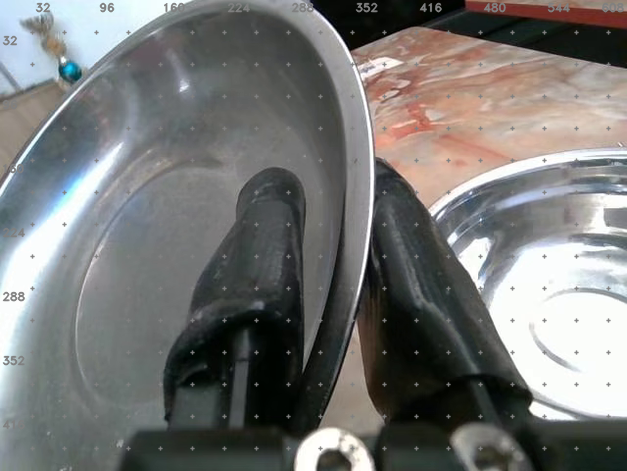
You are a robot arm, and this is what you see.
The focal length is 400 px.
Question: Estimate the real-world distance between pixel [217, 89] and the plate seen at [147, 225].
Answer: Approximately 61 mm

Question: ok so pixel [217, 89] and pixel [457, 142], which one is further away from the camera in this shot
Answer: Pixel [457, 142]

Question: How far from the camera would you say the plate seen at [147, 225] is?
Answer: Approximately 159 mm

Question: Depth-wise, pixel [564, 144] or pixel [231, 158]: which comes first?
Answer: Pixel [231, 158]

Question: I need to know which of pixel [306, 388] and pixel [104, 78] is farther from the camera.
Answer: Pixel [104, 78]

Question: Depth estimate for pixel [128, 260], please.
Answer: Approximately 156 mm

